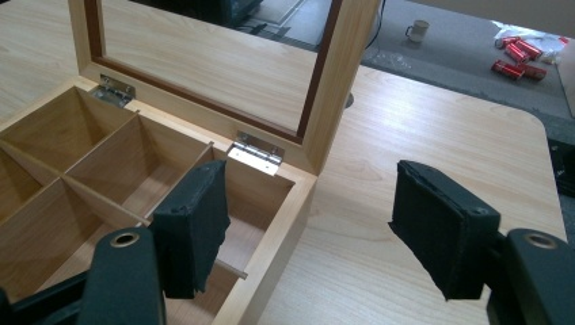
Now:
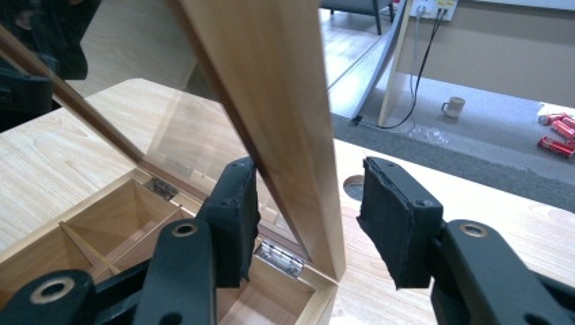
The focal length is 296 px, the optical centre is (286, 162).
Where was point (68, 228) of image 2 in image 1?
[2, 141]
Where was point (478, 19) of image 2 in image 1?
out of view
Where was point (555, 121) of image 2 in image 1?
[509, 44]
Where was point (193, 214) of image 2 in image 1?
[153, 121]
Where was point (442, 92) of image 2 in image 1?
[407, 16]
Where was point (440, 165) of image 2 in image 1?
hidden
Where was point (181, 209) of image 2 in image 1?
[138, 114]
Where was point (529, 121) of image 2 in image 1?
[486, 45]
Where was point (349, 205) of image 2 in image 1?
hidden
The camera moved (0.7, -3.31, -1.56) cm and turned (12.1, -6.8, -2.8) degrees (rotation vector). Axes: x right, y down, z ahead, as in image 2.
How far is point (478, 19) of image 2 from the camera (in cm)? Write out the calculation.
In image 1: out of view, so can't triangulate
Estimated depth ≈ 118.8 cm
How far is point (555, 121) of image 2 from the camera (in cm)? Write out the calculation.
In image 1: (509, 44)
Lens distortion: small
Corrected for the turn = (509, 44) rotated by (-12.1, 6.8, 2.8) degrees = (558, 116)
Disparity in y = 116 - 121 = -5 px, too small to triangulate
Estimated depth ≈ 170.8 cm
